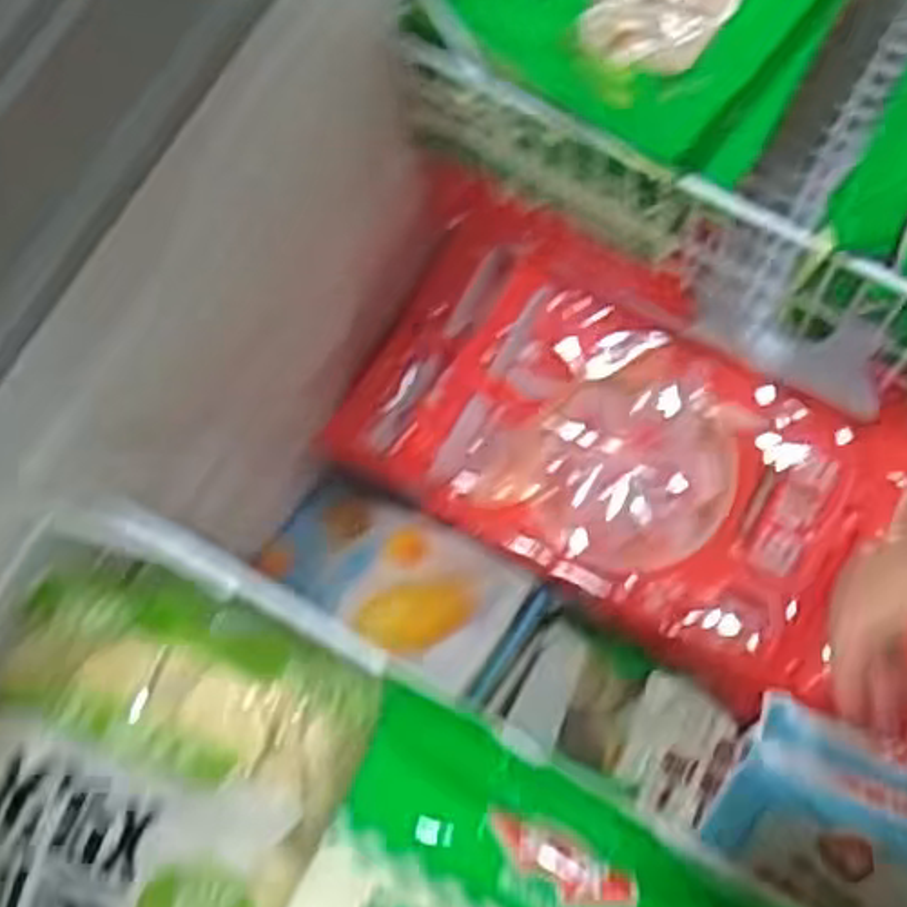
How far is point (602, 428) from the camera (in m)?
0.807
